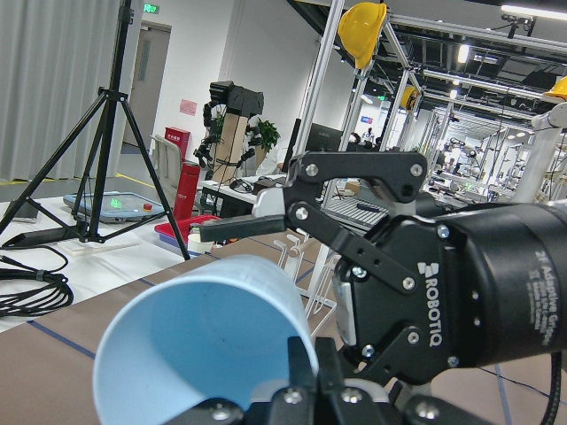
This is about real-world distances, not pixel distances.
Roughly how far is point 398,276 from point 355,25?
1.78 metres

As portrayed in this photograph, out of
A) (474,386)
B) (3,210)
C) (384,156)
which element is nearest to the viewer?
(384,156)

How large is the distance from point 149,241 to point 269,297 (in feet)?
3.88

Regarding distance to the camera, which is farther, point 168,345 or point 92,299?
point 92,299

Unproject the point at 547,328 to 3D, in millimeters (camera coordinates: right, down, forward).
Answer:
(114, 50, 178)

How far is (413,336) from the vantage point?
0.19 meters

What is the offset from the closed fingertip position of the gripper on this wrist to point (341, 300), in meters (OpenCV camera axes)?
(0.014, -0.017, 0.031)

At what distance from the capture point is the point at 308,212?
17.9 centimetres

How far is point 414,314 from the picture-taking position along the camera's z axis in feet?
0.63

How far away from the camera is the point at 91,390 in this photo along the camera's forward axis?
518 millimetres

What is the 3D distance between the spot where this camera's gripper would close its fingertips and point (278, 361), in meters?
0.04

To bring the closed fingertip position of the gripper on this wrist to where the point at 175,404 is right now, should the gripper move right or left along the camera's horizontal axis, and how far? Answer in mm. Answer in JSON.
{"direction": "left", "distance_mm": 56}

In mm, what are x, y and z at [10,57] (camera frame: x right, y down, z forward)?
(-2229, -1273, 3305)

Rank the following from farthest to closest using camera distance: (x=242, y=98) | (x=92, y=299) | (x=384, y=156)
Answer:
(x=242, y=98) > (x=92, y=299) > (x=384, y=156)

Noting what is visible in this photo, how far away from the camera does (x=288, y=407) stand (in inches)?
4.25

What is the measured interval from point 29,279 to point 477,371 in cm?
94.3

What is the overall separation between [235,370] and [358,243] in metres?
0.08

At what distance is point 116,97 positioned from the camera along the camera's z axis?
3.179 ft

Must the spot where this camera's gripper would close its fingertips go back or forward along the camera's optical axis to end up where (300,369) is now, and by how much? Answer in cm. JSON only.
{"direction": "back", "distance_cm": 2.9}

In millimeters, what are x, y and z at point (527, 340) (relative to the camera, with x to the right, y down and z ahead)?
(105, 55, 178)

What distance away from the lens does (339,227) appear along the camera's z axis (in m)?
0.18

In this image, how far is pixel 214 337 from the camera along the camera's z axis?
0.659ft

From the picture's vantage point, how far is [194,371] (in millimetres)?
181

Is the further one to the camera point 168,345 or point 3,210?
point 3,210

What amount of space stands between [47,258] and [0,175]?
10.639 feet

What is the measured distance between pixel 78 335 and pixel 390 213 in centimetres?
58.1

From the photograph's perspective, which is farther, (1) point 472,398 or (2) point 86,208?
(2) point 86,208
